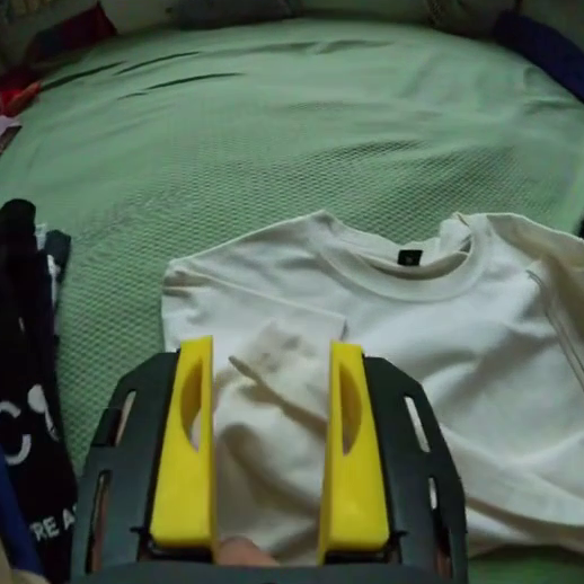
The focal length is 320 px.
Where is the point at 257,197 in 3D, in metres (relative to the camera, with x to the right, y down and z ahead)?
(-0.035, -0.101, 0.334)

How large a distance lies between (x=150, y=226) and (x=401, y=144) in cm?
33.2

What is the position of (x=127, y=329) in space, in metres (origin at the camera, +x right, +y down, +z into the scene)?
(-0.140, 0.028, 0.249)

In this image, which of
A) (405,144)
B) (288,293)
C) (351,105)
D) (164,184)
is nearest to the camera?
(288,293)

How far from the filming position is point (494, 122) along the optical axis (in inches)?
19.02

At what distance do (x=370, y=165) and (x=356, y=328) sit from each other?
0.221 m

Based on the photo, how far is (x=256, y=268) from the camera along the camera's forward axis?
28.5 centimetres

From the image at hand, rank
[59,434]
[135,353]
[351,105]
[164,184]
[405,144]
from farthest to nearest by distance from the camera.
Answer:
[351,105], [405,144], [164,184], [135,353], [59,434]

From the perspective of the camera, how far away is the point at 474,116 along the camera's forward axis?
1.591ft

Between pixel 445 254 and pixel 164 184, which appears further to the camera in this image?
pixel 164 184

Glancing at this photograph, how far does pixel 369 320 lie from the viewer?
10.54 inches

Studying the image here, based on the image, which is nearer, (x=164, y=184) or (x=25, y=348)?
(x=25, y=348)

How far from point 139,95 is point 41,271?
496mm

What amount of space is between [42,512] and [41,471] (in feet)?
0.092

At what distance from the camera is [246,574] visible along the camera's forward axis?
0.132ft

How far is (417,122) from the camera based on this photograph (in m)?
0.447

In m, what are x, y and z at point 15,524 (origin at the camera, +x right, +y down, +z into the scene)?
(-0.177, 0.135, 0.113)

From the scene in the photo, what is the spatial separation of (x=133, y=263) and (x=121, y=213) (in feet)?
0.275

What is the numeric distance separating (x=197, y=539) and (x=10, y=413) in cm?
18.4

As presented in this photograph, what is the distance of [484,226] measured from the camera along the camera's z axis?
12.64 inches

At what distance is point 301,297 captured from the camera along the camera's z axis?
0.273m

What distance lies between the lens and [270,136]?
403 millimetres
